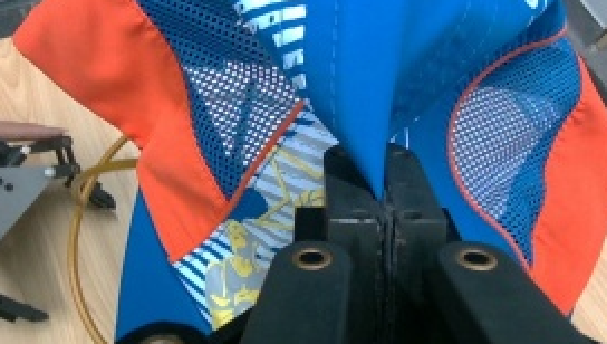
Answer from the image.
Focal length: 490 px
Which one is less deep in the scene, the surface at (538,184) or the surface at (380,331)?
[A] the surface at (380,331)
[B] the surface at (538,184)
A
Which one is less deep in the scene, the cap @ (378,50) or the surface at (206,10)?
[A] the surface at (206,10)
[B] the cap @ (378,50)
B
Which one is less deep in the scene, the surface at (601,61) or the surface at (97,280)?
[A] the surface at (601,61)
[B] the surface at (97,280)
B
Is the surface at (41,110) more than 60 centimeters from where the picture was taken?
[A] Yes
[B] No
B
So how far is the cap @ (378,50) from the surface at (601,61)?
[A] 75.5 centimeters
[B] 159.2 centimeters
[C] 335.7 centimeters
B
How far is the surface at (52,220) from where the picture was taken?
[A] 41.5 centimeters
[B] 63.5 centimeters
[C] 97.0 centimeters
A
Say how far the surface at (52,220) is from the surface at (206,10).
[A] 15.2 centimeters
[B] 54.3 centimeters
[C] 23.2 centimeters
[D] 35.5 centimeters
D
